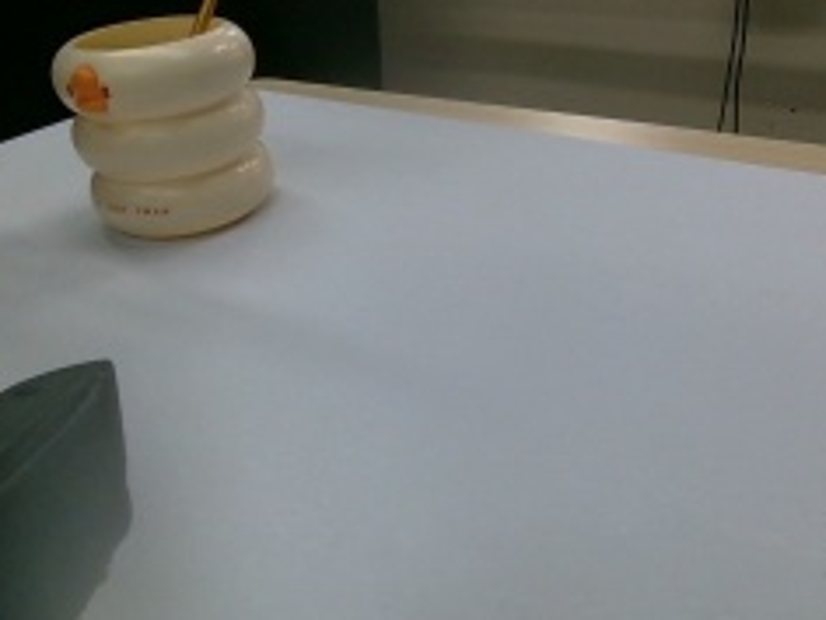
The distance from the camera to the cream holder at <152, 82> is 36.0 cm.
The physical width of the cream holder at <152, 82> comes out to 9.6 cm.
